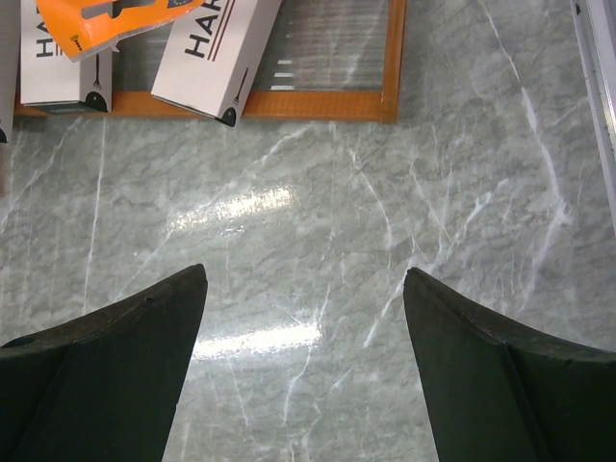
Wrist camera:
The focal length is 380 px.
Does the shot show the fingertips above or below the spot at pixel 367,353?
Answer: above
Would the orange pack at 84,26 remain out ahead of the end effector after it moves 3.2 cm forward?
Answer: yes
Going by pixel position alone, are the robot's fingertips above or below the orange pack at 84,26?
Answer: below
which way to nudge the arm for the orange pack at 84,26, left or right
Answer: left
